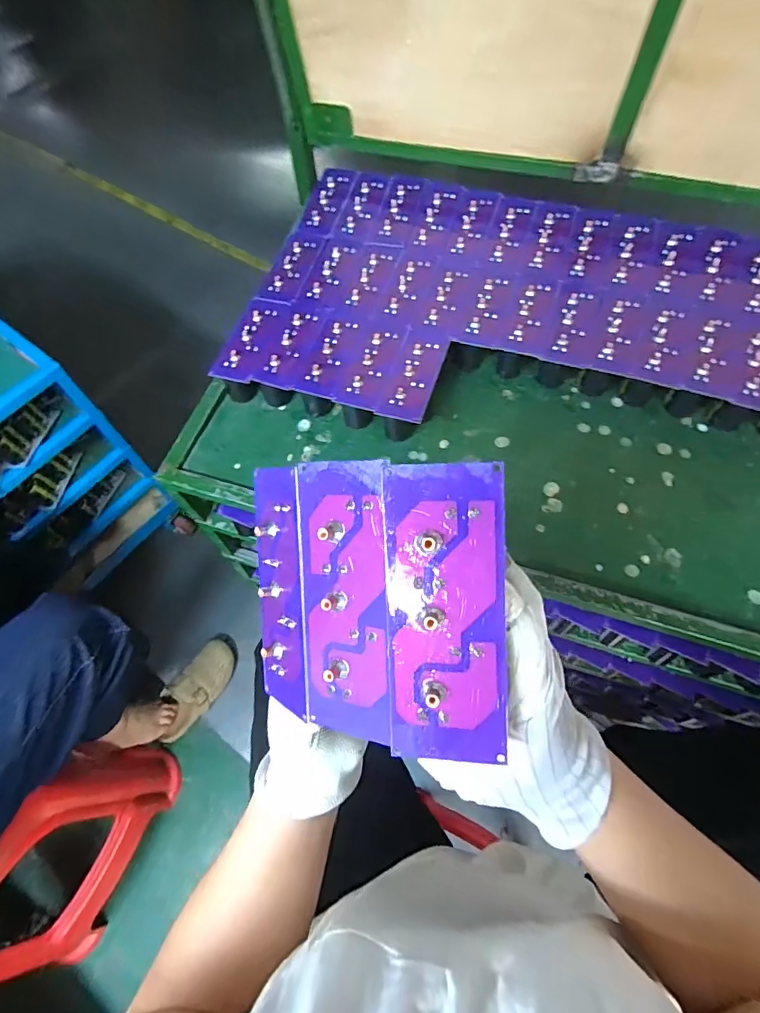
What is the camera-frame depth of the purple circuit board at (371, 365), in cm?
58.6
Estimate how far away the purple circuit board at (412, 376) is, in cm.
57.3
